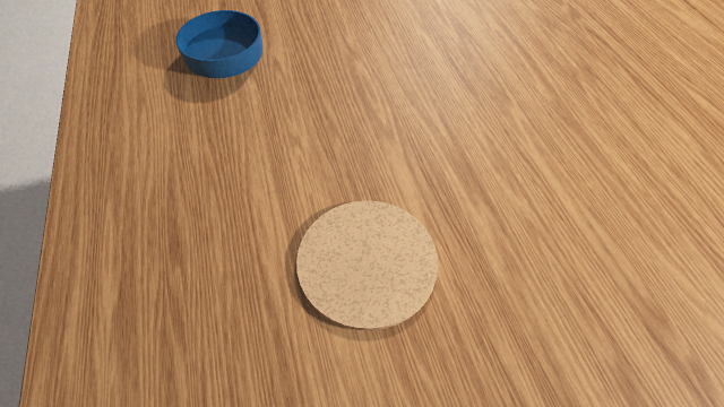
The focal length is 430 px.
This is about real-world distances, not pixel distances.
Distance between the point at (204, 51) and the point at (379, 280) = 292 millimetres
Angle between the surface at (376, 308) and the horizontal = 0 degrees
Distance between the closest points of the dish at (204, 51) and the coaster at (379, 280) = 181 millimetres
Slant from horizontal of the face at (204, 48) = 0 degrees
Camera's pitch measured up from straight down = 34 degrees
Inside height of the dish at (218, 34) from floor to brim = 16 millimetres
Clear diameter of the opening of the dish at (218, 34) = 76 millimetres
